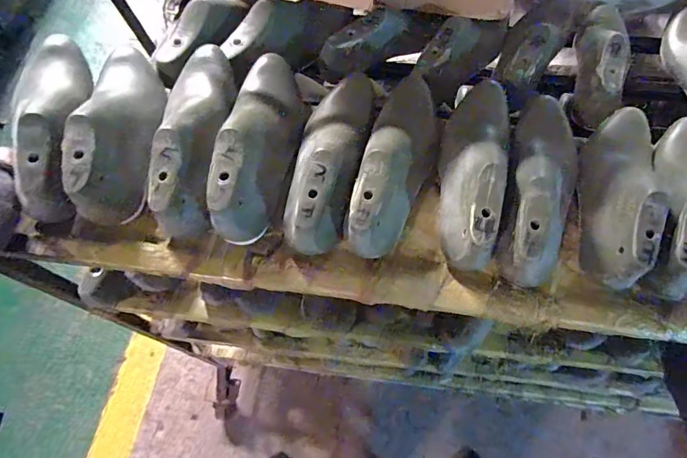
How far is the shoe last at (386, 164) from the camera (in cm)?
47.1
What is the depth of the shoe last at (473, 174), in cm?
45.5
